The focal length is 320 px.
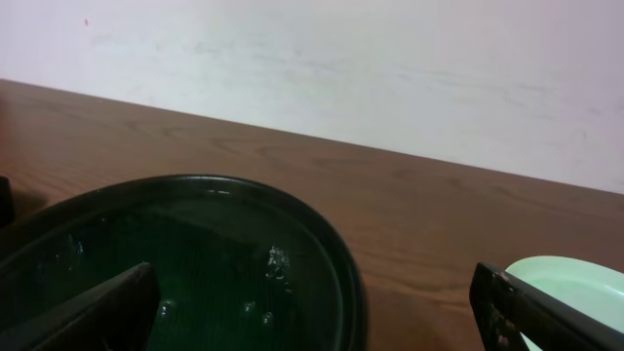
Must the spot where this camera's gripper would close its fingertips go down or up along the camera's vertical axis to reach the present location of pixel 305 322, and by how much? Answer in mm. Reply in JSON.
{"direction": "down", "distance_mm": 93}

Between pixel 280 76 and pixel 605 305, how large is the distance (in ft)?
1.801

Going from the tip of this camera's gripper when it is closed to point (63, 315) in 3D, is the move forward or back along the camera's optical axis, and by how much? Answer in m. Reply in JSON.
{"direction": "back", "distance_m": 0.031}

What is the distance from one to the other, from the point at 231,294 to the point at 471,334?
8.55 inches

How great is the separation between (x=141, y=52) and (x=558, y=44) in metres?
0.748

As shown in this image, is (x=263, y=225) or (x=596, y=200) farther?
(x=596, y=200)

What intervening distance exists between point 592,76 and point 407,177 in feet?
1.010

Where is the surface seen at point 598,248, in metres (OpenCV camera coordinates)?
(0.366, 0.094, 0.397)

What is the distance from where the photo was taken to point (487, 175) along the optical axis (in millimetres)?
553

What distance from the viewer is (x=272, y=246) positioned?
0.350 m

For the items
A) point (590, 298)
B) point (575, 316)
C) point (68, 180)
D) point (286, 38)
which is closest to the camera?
point (575, 316)

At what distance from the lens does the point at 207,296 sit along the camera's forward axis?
0.286 metres

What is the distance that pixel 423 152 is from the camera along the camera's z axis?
59.2 centimetres

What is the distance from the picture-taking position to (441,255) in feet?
1.193

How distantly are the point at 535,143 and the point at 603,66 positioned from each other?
0.447 ft

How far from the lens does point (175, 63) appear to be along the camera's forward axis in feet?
2.132

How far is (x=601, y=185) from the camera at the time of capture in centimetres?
53.4

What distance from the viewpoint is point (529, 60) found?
0.481m

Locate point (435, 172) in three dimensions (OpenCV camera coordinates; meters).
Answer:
(0.218, -0.003, 0.545)

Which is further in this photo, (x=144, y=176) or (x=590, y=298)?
(x=144, y=176)

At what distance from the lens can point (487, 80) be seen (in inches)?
20.03

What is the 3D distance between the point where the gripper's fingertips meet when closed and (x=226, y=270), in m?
0.242

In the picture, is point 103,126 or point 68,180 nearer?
point 68,180

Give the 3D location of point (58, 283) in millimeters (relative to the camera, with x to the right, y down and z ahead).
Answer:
(-229, 100, 286)

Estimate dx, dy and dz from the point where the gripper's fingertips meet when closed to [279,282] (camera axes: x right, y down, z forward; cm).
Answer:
(-2.9, 7.0, 21.3)

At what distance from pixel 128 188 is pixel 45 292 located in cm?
14.8

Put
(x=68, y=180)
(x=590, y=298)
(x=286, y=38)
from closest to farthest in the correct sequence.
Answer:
(x=590, y=298), (x=68, y=180), (x=286, y=38)
